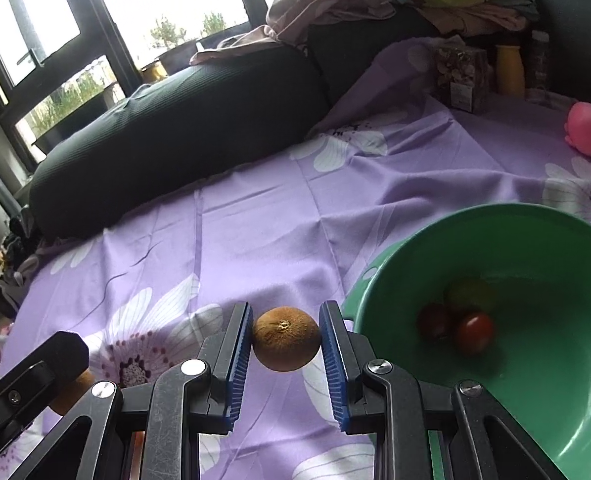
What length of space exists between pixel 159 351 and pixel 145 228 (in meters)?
0.287

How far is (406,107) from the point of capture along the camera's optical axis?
49.8 centimetres

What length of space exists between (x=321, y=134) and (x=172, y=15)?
100.7 cm

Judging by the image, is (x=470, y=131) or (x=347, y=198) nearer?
(x=347, y=198)

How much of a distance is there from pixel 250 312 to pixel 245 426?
0.491 ft

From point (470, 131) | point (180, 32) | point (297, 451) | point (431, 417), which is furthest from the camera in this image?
point (180, 32)

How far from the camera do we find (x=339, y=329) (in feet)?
0.328

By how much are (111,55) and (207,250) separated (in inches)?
40.93

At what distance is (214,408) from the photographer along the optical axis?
0.068 meters

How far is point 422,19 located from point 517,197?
461mm

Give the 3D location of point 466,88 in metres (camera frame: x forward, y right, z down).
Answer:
(0.420, 0.298, -0.260)

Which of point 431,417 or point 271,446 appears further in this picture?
point 271,446

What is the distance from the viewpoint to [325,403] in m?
0.177

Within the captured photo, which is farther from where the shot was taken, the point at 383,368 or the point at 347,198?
the point at 347,198

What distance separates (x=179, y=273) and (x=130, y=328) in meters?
0.093

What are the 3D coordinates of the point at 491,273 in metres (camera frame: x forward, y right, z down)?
(0.205, 0.156, 0.028)

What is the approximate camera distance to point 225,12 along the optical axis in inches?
38.22

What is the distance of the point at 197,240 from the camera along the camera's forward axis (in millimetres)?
393

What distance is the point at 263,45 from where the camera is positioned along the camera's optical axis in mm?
508

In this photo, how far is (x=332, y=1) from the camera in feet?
1.393

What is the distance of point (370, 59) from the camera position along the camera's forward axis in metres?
0.489

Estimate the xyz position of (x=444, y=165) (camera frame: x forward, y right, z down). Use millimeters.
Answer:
(353, 194, -95)

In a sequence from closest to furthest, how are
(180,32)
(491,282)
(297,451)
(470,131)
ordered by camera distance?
1. (297,451)
2. (491,282)
3. (470,131)
4. (180,32)
